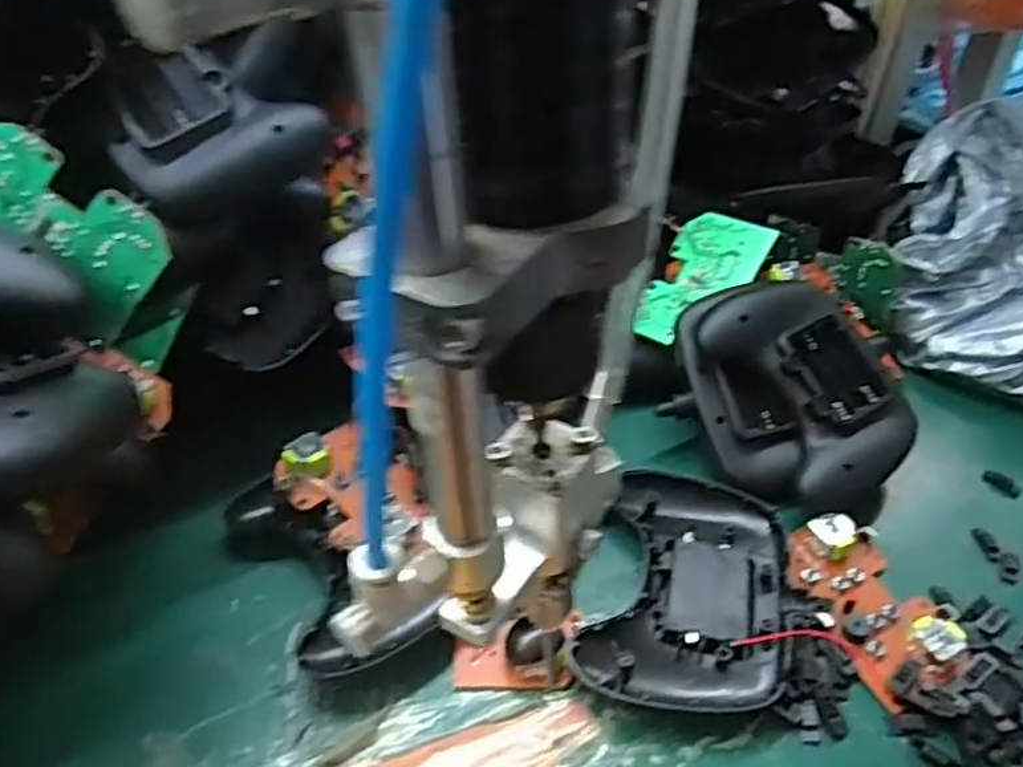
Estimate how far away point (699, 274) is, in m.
0.48
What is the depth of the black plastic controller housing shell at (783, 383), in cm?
42.9
